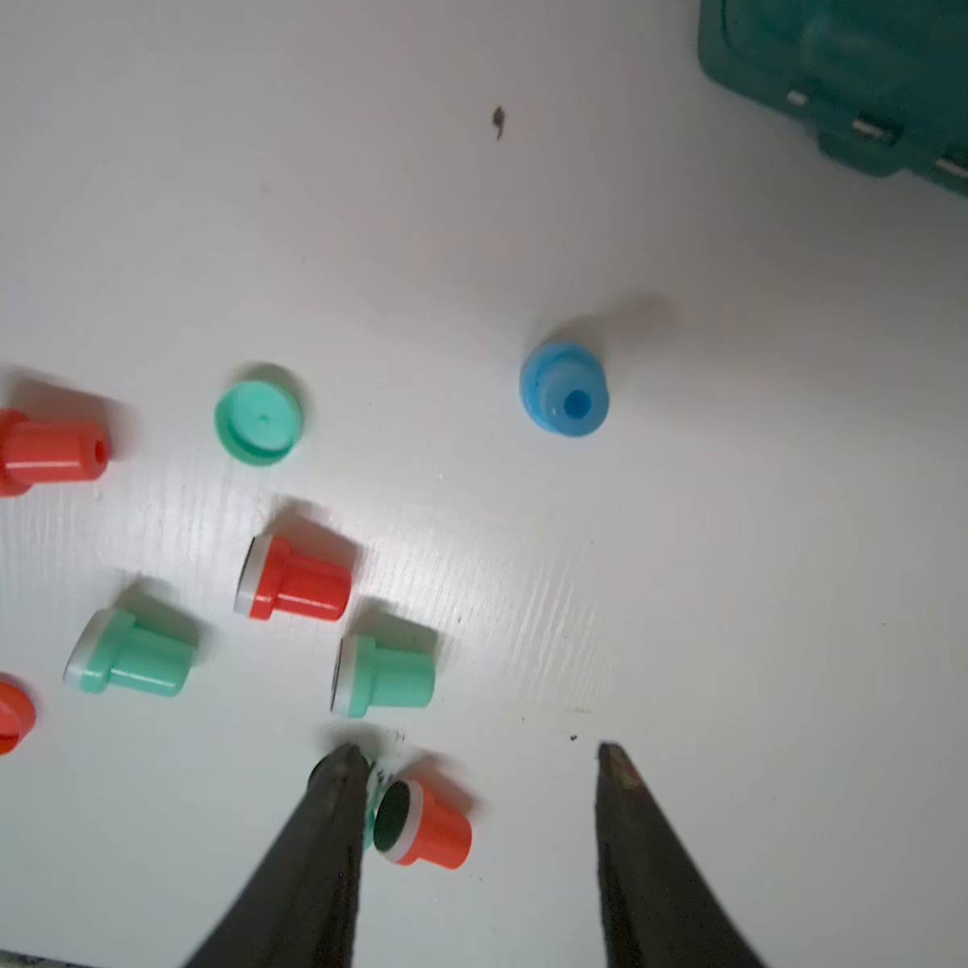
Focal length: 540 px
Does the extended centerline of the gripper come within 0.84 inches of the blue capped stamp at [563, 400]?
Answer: No.
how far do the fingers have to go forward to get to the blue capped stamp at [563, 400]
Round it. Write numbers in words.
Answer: Three inches.
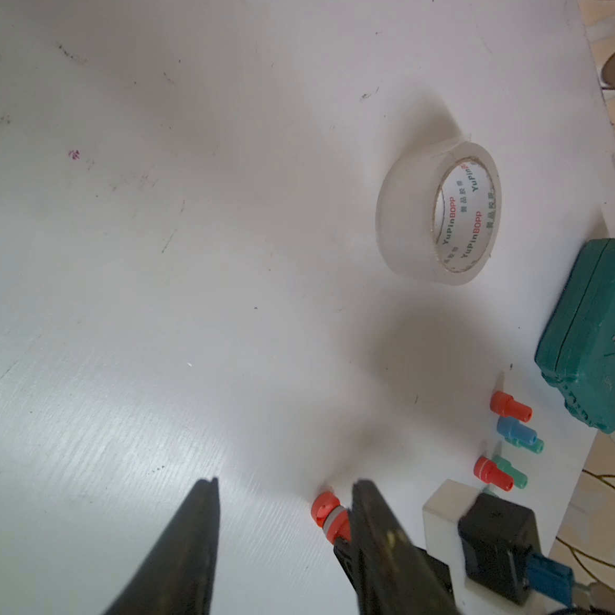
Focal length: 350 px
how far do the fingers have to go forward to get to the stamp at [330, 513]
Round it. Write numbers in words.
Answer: Five inches.
